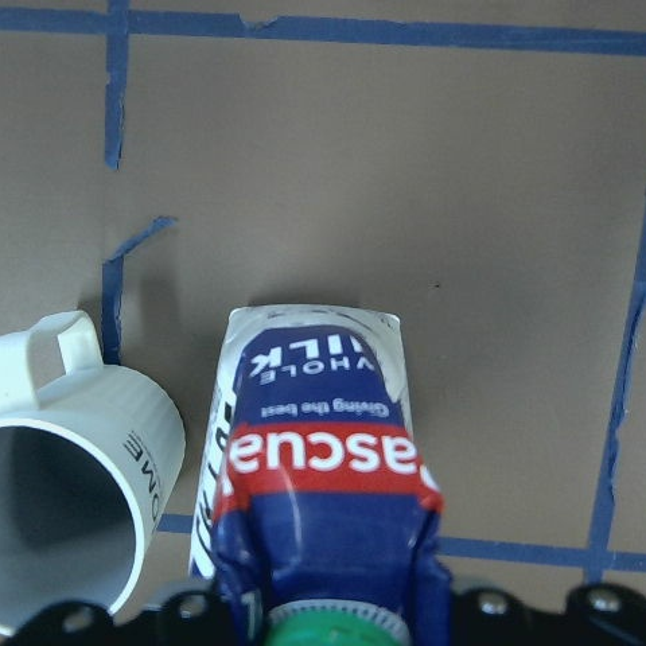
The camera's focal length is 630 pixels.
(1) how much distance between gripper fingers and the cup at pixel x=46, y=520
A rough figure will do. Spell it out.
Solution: Seventeen centimetres.
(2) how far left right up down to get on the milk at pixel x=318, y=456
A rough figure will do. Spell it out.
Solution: Zero centimetres to the right, three centimetres up.
